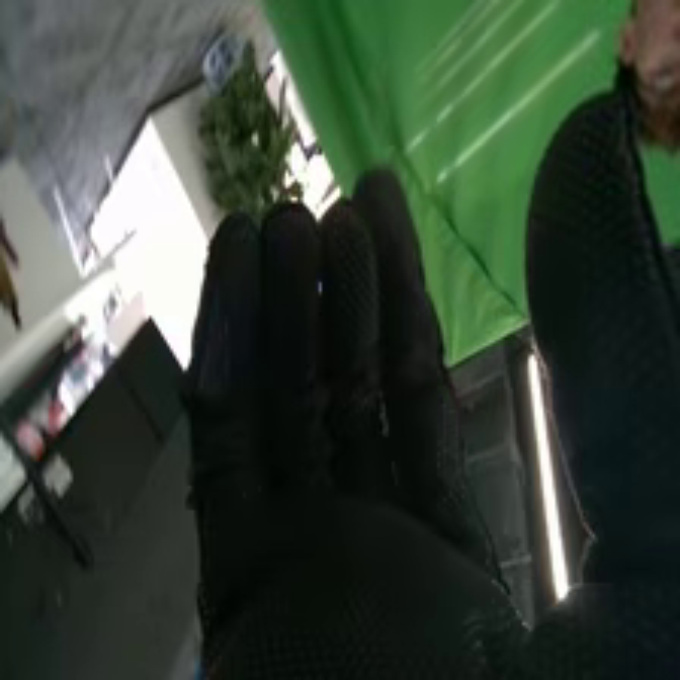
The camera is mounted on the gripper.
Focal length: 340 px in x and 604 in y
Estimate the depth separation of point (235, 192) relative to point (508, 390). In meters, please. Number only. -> 0.54
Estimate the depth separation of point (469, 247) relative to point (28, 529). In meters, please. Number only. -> 0.82
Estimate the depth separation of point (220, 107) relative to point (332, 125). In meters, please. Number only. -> 1.25
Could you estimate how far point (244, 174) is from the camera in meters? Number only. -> 2.65
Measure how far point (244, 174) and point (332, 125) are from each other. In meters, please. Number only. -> 1.50
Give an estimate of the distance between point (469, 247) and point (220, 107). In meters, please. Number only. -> 2.06
